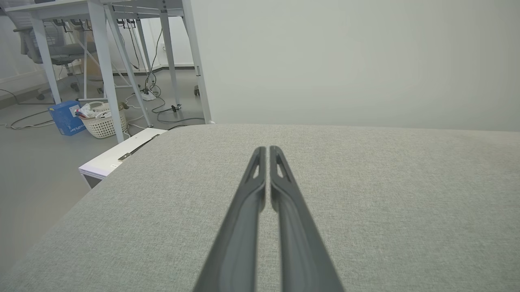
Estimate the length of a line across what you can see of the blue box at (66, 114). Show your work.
Actual size ~ 22.9 cm
Edge pixels: (62, 102), (73, 134)
Size in the image = sqrt((73 - 62)**2 + (134 - 102)**2) = 34 px
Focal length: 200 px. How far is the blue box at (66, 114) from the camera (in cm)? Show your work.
Distance from the camera = focal length * actual size / size in the image = 200 * 22.9 / 34 = 134.7 cm
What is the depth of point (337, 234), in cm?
22.5
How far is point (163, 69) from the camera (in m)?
2.876
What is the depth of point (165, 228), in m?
0.247
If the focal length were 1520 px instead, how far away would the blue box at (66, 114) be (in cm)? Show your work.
Distance from the camera = focal length * actual size / size in the image = 1520 * 22.9 / 34 = 1023.8 cm
